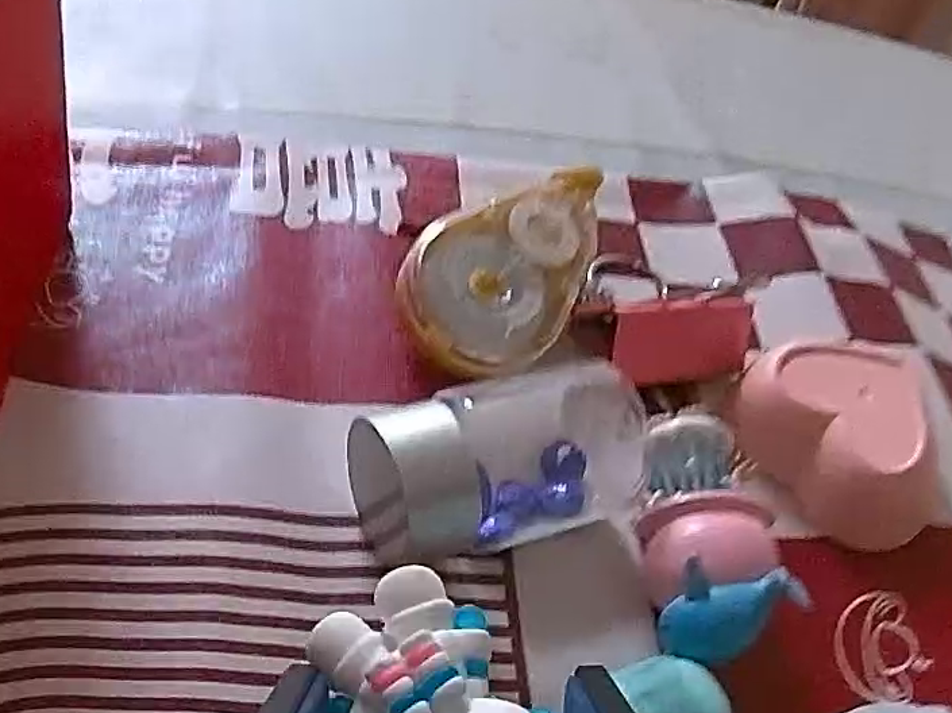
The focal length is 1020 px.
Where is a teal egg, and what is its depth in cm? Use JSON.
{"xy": [671, 697], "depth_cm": 21.0}
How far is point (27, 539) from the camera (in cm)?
22.9
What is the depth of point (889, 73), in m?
0.510
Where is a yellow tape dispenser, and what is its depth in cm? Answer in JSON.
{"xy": [496, 269], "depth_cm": 29.1}
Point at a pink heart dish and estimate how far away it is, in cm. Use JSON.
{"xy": [847, 427], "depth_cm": 27.1}
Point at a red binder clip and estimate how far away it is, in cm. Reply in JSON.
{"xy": [679, 331], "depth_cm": 29.4}
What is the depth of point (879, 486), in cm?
26.3
